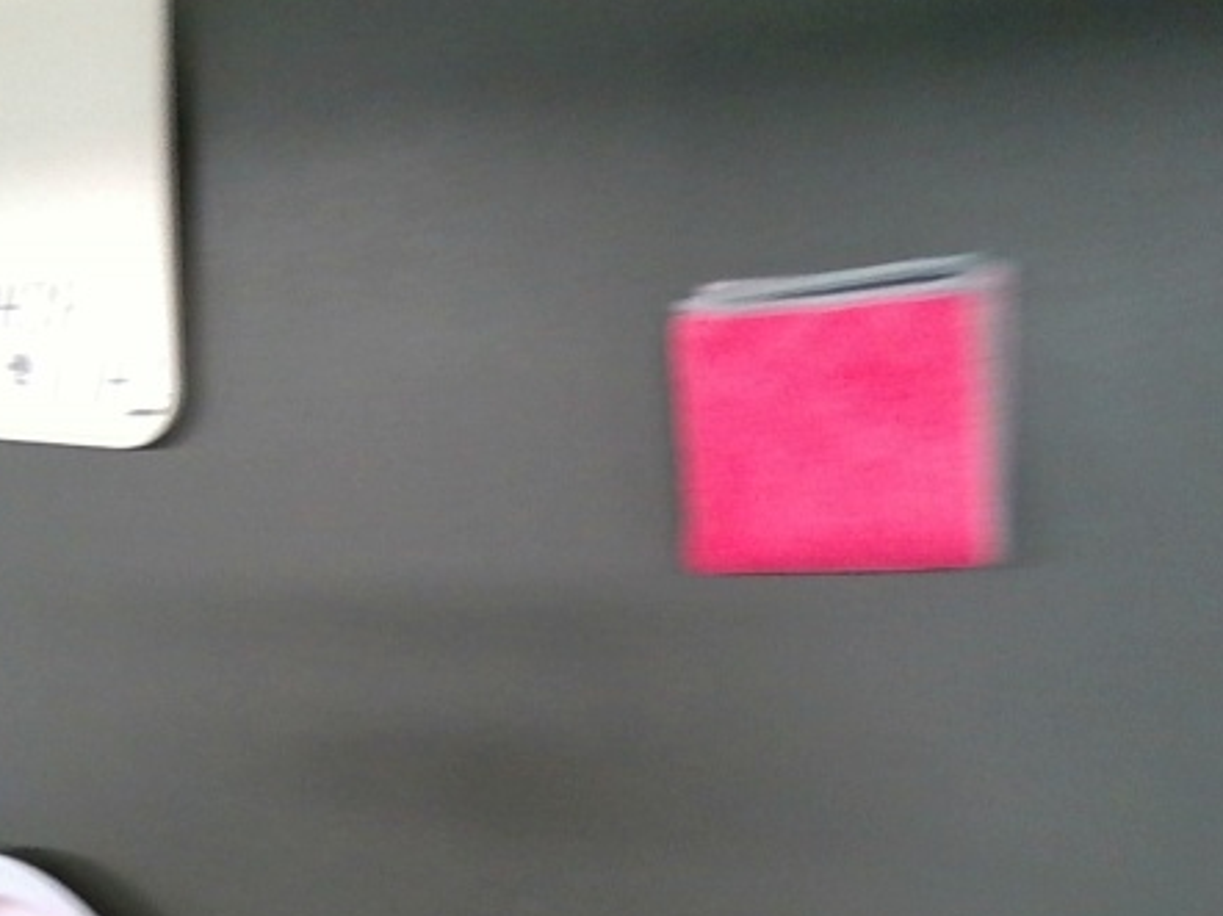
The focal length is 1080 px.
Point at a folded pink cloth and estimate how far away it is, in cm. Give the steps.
Position in the image: (839, 427)
Edges: (838, 274), (849, 570)
Apparent span = √((849 − 838)² + (570 − 274)²) = 296 px
Actual span ≈ 12.0 cm
Distance from the camera = focal length × actual span / apparent span = 1080 × 12.0 / 296 = 43.8 cm
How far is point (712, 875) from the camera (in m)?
0.508
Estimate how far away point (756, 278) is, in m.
0.445
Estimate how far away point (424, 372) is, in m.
0.505
